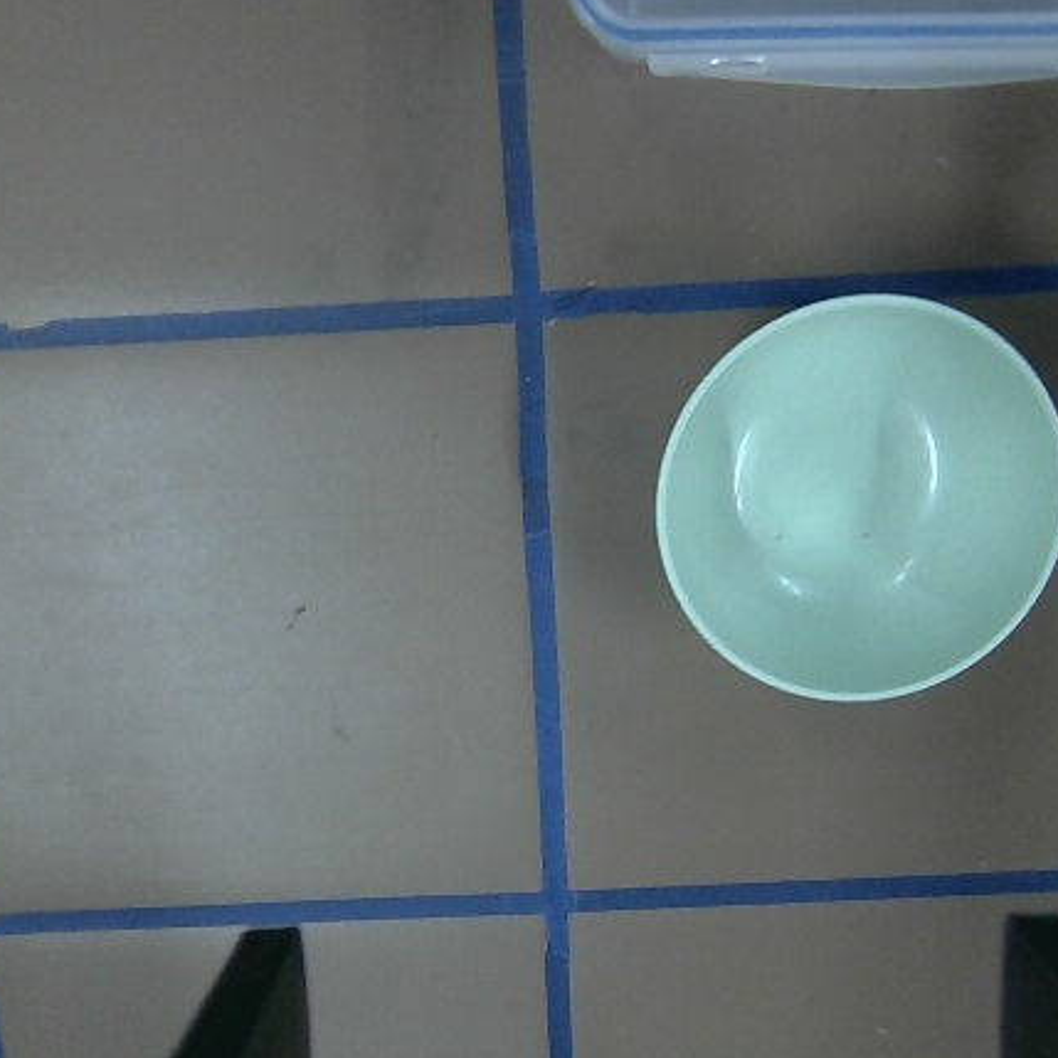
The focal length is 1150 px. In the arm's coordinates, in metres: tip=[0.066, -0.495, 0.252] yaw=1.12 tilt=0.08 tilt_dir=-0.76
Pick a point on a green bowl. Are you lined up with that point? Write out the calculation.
Green bowl: pixel (866, 482)
Spot straight below the gripper: (613, 547)
Error right in the image ~ 0.093 m
Error up in the image ~ 0.024 m
Image right, in the arm's axes = (cos(yaw), sin(yaw)) = (cos(1.12), sin(1.12)) = (0.436, 0.900)
Image up, in the arm's axes = (-sin(yaw), cos(yaw)) = (-0.900, 0.436)
Move = error right * image right + error up * image up = 0.093 * (0.436, 0.900) + 0.024 * (-0.900, 0.436) = (0.019, 0.094) m
New position = tip + move = (0.066, -0.495) + (0.019, 0.094) = (0.085, -0.401) m
Length of the move = sqrt(0.019**2 + 0.094**2) = 0.096 m
Lined up (within 0.02 m)? 0.096 >= 0.02, so no
